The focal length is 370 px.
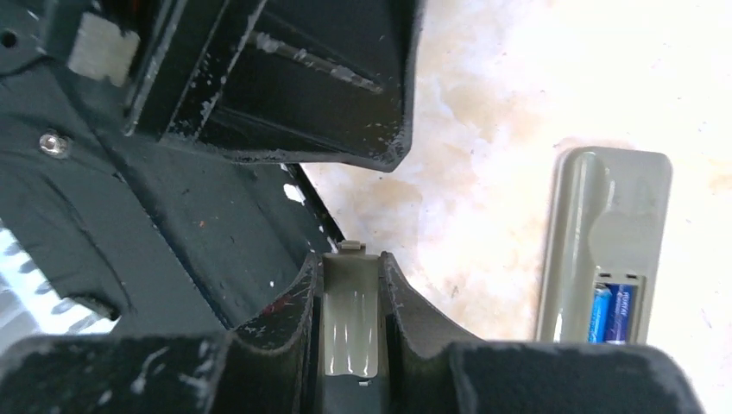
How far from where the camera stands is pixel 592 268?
0.161 meters

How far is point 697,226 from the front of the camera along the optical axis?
18.6 centimetres

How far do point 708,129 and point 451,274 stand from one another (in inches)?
5.74

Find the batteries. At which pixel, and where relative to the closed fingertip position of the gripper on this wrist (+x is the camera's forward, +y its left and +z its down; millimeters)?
[612,311], offset (16, -114, 25)

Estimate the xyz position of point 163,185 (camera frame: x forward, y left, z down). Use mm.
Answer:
(161, 88, -10)

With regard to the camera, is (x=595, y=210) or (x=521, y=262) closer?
(x=595, y=210)

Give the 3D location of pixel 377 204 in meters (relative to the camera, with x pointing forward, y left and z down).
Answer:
(0.173, -0.005, -0.002)

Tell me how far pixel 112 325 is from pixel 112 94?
0.099 meters

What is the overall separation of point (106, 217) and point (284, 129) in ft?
0.375

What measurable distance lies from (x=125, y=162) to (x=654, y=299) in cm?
26.0

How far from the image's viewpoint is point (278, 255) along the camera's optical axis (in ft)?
0.556

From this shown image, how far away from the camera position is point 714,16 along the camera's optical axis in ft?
0.580

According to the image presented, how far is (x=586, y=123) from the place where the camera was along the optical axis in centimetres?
17.7

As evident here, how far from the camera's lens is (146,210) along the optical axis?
160 mm

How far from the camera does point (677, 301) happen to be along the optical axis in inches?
7.45

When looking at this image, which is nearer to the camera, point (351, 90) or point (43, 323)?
point (351, 90)

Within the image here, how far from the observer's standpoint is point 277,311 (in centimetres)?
8.9

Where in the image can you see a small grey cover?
(350,323)
